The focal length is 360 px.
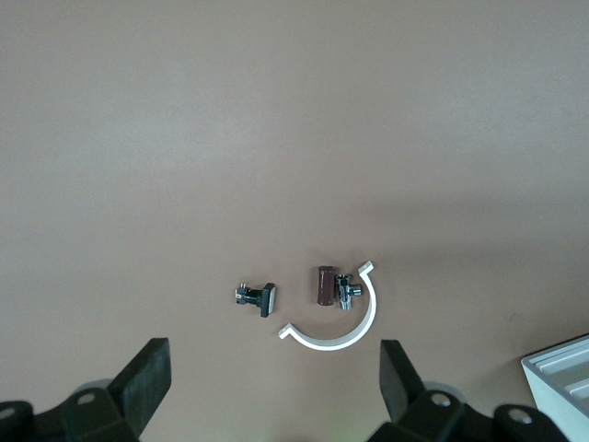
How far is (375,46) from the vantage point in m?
0.543

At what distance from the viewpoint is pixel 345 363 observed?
63.2 cm

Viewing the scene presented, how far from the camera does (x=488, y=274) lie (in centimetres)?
60.4

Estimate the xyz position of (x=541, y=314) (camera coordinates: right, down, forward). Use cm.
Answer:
(42.6, 15.6, 61.7)

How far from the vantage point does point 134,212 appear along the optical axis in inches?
23.25

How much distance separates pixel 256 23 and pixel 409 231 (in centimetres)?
40.6

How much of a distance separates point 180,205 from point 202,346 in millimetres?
252

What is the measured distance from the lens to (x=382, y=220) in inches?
23.20

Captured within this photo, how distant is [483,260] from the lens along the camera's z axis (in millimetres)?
600

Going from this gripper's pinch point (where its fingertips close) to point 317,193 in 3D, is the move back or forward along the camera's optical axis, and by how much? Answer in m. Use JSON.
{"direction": "forward", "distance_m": 0.419}

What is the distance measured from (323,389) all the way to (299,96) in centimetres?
50.8

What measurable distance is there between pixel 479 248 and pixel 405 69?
315 millimetres

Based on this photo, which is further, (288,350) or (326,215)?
(288,350)

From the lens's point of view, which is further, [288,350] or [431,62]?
[288,350]

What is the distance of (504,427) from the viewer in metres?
0.092

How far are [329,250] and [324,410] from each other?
0.299m

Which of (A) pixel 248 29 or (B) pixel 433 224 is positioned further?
(B) pixel 433 224

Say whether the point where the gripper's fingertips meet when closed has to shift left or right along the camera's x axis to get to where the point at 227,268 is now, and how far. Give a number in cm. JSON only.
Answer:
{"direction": "left", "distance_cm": 10.8}

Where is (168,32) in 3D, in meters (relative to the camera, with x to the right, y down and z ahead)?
(-0.197, -0.295, 0.542)

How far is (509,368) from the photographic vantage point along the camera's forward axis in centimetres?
63.4

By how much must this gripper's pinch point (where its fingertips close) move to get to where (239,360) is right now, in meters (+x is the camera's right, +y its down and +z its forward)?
(-0.092, 0.179, 0.469)

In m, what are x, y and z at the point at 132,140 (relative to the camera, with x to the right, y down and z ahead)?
(-0.266, -0.136, 0.570)

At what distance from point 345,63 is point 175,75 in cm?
26.5

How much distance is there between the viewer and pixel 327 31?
540mm

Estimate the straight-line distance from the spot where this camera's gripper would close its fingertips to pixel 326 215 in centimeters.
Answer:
43.5
